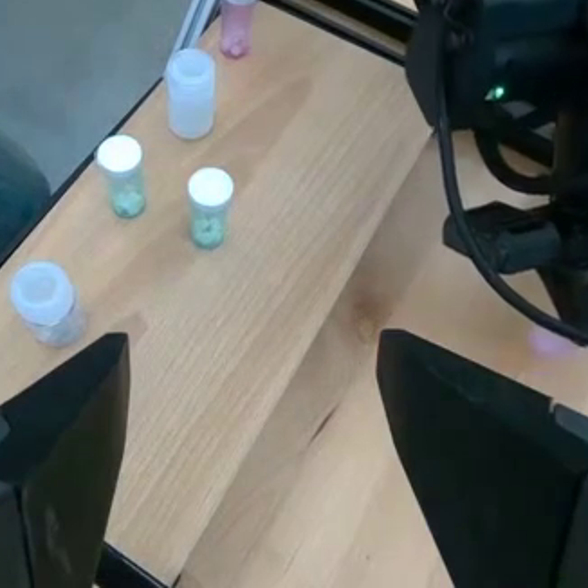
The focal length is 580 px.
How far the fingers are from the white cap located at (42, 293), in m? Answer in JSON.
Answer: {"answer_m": 0.225}
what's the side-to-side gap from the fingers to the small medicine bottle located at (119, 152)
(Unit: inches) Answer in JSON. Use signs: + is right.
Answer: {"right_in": -2.7}
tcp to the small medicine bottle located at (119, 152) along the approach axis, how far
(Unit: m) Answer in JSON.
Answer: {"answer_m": 0.253}
